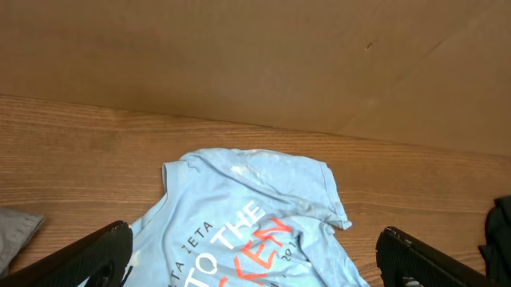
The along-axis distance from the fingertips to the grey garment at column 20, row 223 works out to 14.1 cm.
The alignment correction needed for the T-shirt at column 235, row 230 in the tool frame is 3.4 cm left and 22.8 cm down.
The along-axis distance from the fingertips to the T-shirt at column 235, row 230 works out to 23.4 cm.
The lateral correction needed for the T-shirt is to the left.
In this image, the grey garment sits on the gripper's left.
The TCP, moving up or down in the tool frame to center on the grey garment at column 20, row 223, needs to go 12.8 cm down.
